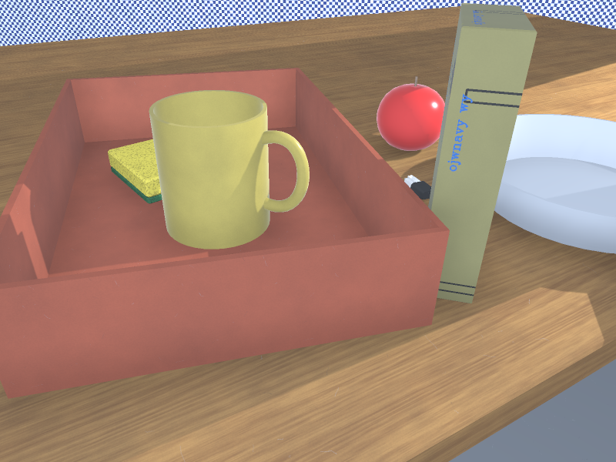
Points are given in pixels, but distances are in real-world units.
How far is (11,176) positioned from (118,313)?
0.33 metres

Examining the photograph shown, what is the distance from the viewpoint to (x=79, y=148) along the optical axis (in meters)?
0.56

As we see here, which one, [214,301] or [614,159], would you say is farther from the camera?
[614,159]

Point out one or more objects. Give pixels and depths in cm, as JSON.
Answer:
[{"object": "box", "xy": [477, 134], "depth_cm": 30.3}]

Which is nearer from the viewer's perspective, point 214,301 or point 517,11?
point 214,301

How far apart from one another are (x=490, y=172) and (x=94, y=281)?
0.769 ft

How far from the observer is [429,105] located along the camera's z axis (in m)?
0.55

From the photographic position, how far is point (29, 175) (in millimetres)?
365

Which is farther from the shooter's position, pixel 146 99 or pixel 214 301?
pixel 146 99

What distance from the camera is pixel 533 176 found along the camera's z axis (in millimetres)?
537

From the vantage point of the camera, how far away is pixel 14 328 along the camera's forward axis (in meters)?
0.27

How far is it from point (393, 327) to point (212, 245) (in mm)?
160

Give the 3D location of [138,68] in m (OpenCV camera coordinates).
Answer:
(-0.291, -0.278, 0.881)

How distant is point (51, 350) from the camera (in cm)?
27.9

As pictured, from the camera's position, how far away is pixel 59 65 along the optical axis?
893 mm

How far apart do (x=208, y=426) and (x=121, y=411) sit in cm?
5.0

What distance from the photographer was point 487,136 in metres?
0.30

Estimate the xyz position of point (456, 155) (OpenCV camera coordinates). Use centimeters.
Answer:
(9.0, -4.6, 31.3)
